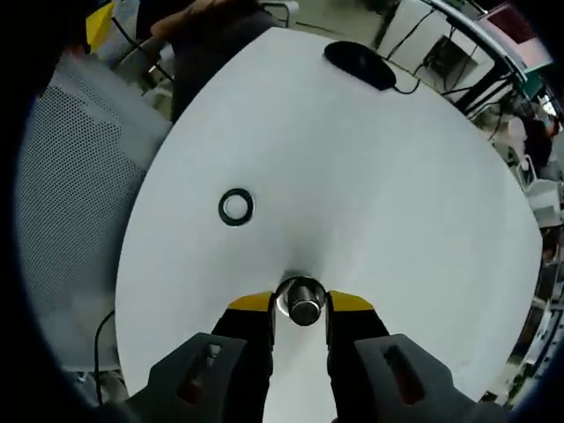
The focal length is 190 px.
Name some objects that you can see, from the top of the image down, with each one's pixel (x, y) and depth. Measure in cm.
1. black computer mouse: [359, 61]; 18.0 cm
2. black ring: [245, 194]; 17.1 cm
3. yellow object: [341, 301]; 9.3 cm
4. yellow object: [260, 301]; 9.1 cm

